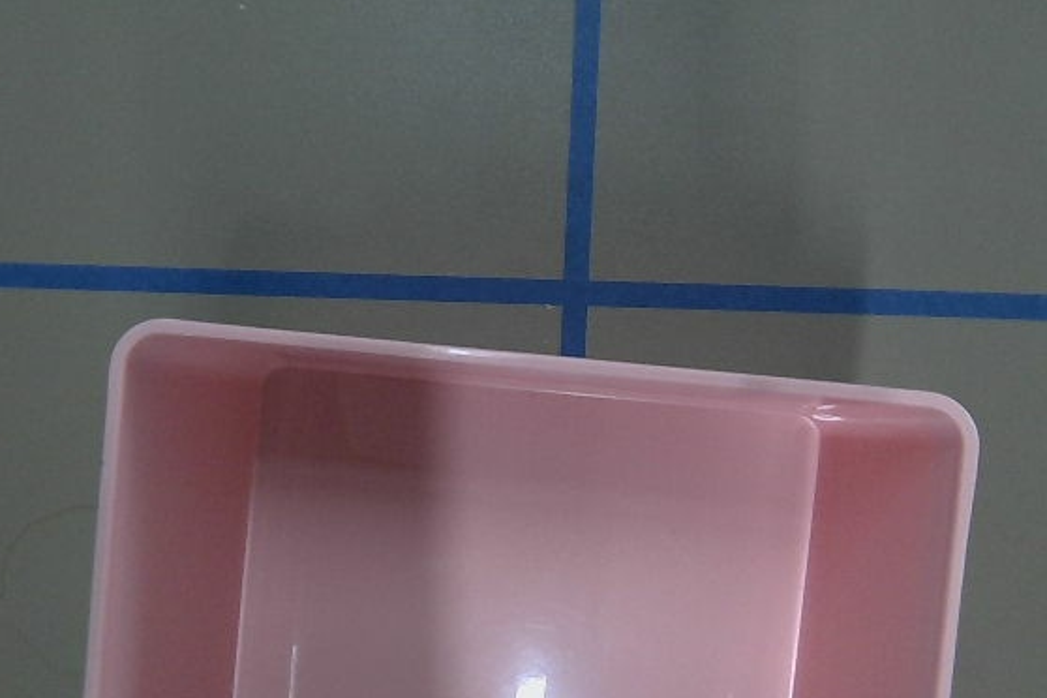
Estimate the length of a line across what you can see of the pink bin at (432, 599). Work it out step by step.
Real size ≈ 24.5 cm
Edges: (94, 584), (952, 653)
Apparent size = √((952 - 94)² + (653 - 584)²) = 861 px
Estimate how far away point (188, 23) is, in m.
0.345
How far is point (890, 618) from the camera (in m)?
0.273
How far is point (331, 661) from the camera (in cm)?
34.6
